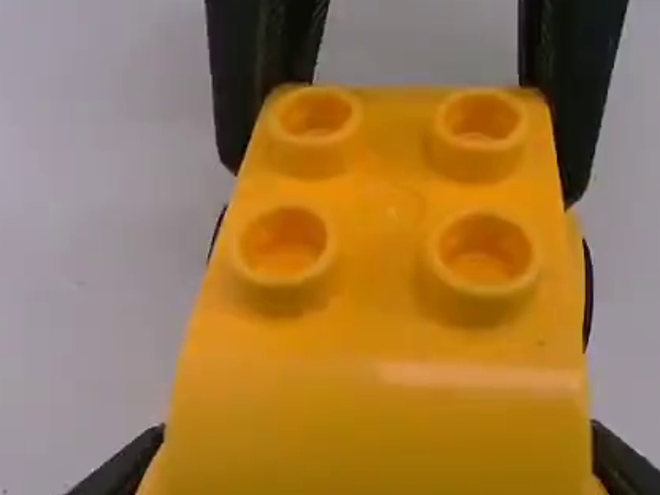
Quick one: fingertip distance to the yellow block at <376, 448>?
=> 4.8 cm
